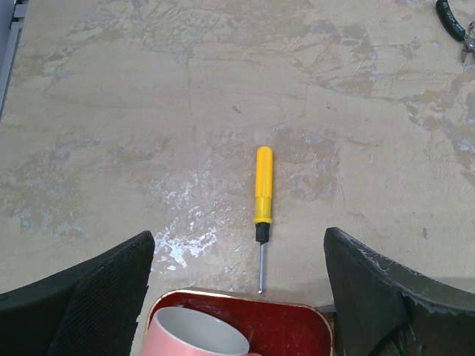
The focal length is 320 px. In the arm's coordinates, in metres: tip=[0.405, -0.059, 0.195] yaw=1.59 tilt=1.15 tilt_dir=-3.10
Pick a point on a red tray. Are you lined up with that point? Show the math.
Red tray: at (284, 328)
Spot straight below the gripper: (258, 262)
Offset right in the image ≈ 0.024 m
Offset up in the image ≈ -0.058 m
Image right, in the arm's axes = (cos(yaw), sin(yaw)) = (cos(1.59), sin(1.59)) = (-0.019, 1.000)
Image up, in the arm's axes = (-sin(yaw), cos(yaw)) = (-1.000, -0.019)
Move = offset right × image right + offset up × image up = 0.024 × (-0.019, 1.000) + (-0.058) × (-1.000, -0.019) = (0.058, 0.025) m
Goal = tip + move = (0.405, -0.059) + (0.058, 0.025) = (0.463, -0.034) m
Distance to move = √(0.058² + 0.025²) = 0.063 m
Lined up (within 0.02 m)? 0.063 ≥ 0.02, so no
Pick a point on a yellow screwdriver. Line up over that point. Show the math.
Yellow screwdriver: at (263, 220)
Spot straight below the gripper: (258, 262)
Offset right in the image ≈ 0.005 m
Offset up in the image ≈ 0.039 m
Image right, in the arm's axes = (cos(yaw), sin(yaw)) = (cos(1.59), sin(1.59)) = (-0.019, 1.000)
Image up, in the arm's axes = (-sin(yaw), cos(yaw)) = (-1.000, -0.019)
Move = offset right × image right + offset up × image up = 0.005 × (-0.019, 1.000) + 0.039 × (-1.000, -0.019) = (-0.039, 0.004) m
Goal = tip + move = (0.405, -0.059) + (-0.039, 0.004) = (0.366, -0.055) m
Distance to move = √((-0.039)² + 0.004²) = 0.039 m
Already lined up (within 0.02 m)? 0.039 ≥ 0.02, so no
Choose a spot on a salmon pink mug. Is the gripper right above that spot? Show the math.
Salmon pink mug: at (186, 333)
Spot straight below the gripper: (258, 262)
Offset right in the image ≈ -0.054 m
Offset up in the image ≈ -0.058 m
Image right, in the arm's axes = (cos(yaw), sin(yaw)) = (cos(1.59), sin(1.59)) = (-0.019, 1.000)
Image up, in the arm's axes = (-sin(yaw), cos(yaw)) = (-1.000, -0.019)
Move = offset right × image right + offset up × image up = -0.054 × (-0.019, 1.000) + (-0.058) × (-1.000, -0.019) = (0.059, -0.053) m
Goal = tip + move = (0.405, -0.059) + (0.059, -0.053) = (0.464, -0.112) m
Distance to move = √(0.059² + (-0.053)²) = 0.079 m
Lined up (within 0.02 m)? 0.079 ≥ 0.02, so no
